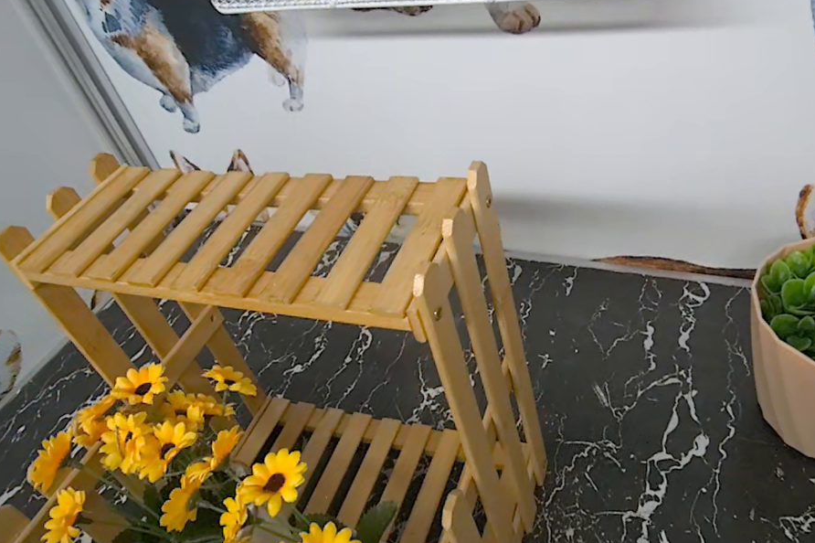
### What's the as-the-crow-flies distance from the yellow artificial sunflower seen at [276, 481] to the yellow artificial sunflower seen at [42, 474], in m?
about 0.15 m

